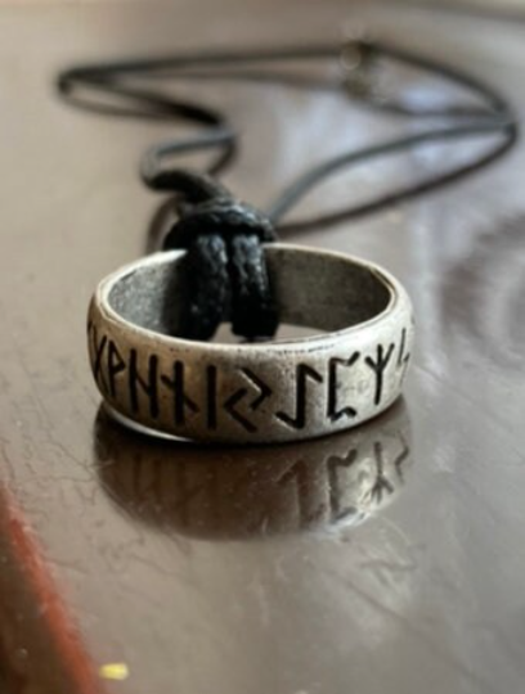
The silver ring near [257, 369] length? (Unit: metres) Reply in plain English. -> Based on the photo, the length of the silver ring near [257, 369] is estimated at 0.022 metres.
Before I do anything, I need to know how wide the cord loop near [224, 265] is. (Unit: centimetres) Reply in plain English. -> The cord loop near [224, 265] is approximately 0.7 centimetres in width.
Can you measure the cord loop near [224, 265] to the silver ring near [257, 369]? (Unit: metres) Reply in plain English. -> The Euclidean distance from the cord loop near [224, 265] to the silver ring near [257, 369] measures 0.023 metres.
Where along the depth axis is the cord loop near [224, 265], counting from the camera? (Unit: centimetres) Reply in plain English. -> The z-distance from the camera to the cord loop near [224, 265] is 15.2 centimetres.
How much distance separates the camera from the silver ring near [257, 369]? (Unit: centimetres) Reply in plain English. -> Along the camera's viewing axis, the silver ring near [257, 369] is 13.1 centimetres out.
